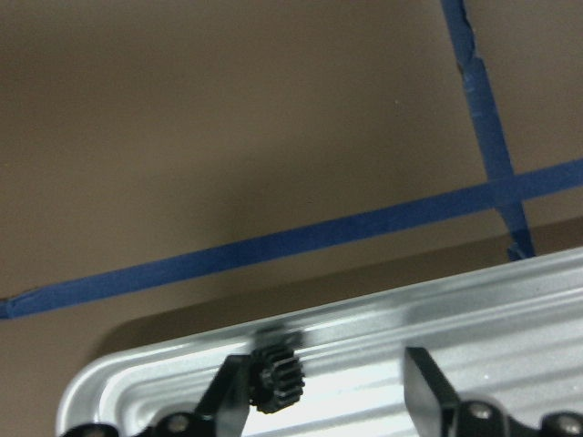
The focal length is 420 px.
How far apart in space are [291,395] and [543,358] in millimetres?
93

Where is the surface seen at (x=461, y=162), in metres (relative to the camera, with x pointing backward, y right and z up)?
(-0.161, 0.064, 0.021)

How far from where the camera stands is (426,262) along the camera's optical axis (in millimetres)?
161

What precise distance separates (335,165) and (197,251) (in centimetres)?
6.4

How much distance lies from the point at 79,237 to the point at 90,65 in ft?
0.234

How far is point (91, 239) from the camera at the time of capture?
0.561 ft

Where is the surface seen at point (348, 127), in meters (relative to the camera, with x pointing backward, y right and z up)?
(-0.165, 0.021, 0.036)

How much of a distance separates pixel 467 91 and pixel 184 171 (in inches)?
4.52

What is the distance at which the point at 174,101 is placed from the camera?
0.171m

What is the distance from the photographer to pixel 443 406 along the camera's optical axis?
0.115m

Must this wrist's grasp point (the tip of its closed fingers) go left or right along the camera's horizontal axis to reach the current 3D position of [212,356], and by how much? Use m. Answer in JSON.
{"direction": "left", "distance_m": 0.043}

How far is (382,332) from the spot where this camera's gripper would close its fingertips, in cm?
2.6

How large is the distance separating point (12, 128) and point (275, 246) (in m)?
0.121

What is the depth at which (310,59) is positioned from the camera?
0.551ft

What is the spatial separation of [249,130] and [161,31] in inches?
2.19

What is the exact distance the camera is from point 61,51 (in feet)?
0.578

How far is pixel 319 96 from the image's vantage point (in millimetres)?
167

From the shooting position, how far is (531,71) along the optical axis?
161mm

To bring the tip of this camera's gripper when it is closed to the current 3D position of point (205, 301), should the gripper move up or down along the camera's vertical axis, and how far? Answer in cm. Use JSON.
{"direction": "up", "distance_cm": 2.5}

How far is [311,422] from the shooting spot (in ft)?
0.524

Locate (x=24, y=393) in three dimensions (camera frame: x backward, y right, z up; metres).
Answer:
(-0.170, -0.109, -0.071)

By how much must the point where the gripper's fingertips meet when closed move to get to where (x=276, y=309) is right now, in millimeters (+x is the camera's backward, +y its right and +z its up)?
(-4, -18, 23)
